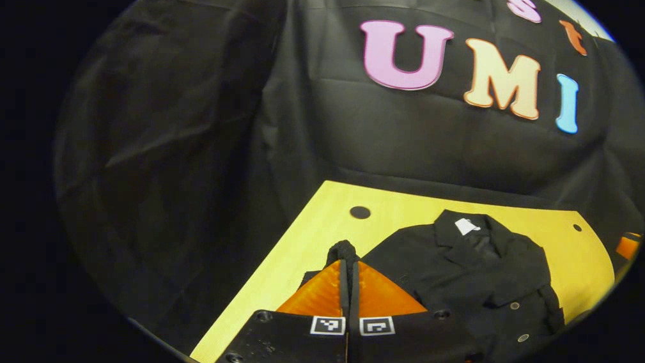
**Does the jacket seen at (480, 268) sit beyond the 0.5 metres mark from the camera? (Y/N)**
N.

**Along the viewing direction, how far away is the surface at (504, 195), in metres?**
The surface at (504, 195) sits about 0.590 metres away.

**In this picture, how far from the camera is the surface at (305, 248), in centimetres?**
Approximately 36.6 centimetres.

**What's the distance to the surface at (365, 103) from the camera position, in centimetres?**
Roughly 62.1 centimetres from the viewpoint.

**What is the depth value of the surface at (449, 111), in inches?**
I'd say 20.5 inches.

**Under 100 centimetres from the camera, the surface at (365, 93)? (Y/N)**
Y.

